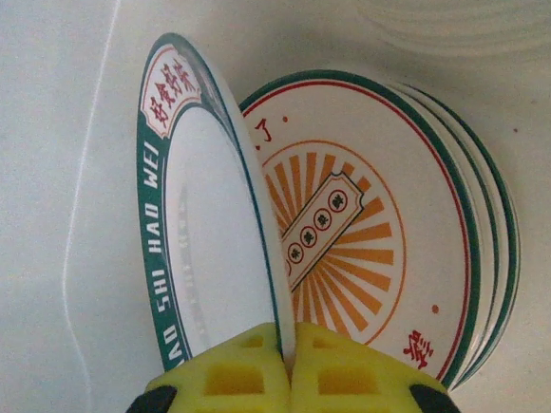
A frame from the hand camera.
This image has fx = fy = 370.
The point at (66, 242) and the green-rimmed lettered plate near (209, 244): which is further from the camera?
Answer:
Farther: the point at (66, 242)
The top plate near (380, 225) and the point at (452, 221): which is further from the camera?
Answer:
Farther: the top plate near (380, 225)
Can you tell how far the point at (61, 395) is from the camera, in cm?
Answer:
I'd estimate 18.0 cm.
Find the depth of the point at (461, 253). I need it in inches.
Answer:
Roughly 5.4 in.
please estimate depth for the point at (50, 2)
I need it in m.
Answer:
It's 0.157 m away.
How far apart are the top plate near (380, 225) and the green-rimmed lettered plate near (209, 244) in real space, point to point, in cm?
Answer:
Around 7.8 cm, point to point.
